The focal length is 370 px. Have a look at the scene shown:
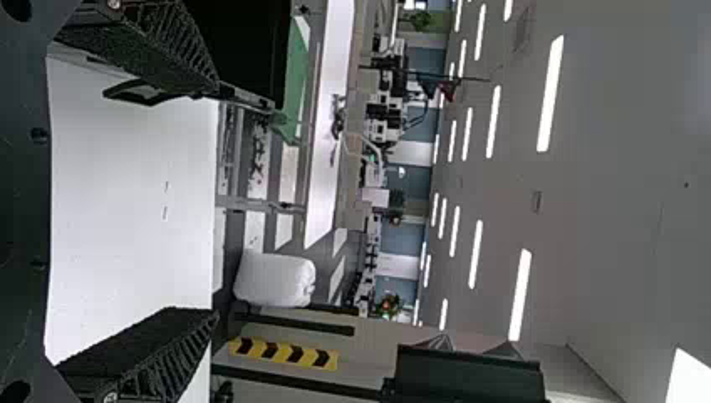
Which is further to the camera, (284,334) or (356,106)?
(356,106)

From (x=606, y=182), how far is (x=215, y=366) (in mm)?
3055

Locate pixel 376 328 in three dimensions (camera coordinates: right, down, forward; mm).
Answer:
(168, 1035, 2926)

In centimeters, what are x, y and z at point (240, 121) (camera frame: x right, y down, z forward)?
(-61.4, -41.7, 194.0)

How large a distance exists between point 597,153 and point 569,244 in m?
0.85

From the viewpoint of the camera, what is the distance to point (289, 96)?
2.75 metres

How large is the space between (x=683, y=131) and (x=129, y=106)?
283.2 centimetres

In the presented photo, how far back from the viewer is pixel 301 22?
3.31 metres

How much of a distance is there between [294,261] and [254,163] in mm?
788

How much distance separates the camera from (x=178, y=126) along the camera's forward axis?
0.51 m

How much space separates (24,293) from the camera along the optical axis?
0.336ft

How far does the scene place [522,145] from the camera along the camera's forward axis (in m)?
4.90

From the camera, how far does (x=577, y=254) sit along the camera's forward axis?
10.299 ft

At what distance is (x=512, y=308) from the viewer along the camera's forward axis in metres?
4.53

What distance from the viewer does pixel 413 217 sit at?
1321.2 cm

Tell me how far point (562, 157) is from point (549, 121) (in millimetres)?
550

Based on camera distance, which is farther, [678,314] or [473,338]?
[473,338]

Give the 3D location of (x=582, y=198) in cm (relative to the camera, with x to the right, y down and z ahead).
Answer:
(199.5, -0.7, 317.3)

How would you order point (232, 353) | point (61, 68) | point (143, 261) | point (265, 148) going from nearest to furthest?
point (61, 68), point (143, 261), point (232, 353), point (265, 148)

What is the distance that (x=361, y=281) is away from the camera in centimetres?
1107.2

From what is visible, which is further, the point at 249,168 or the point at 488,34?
the point at 488,34

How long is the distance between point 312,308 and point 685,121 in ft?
9.13

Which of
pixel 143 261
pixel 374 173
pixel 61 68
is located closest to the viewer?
pixel 61 68
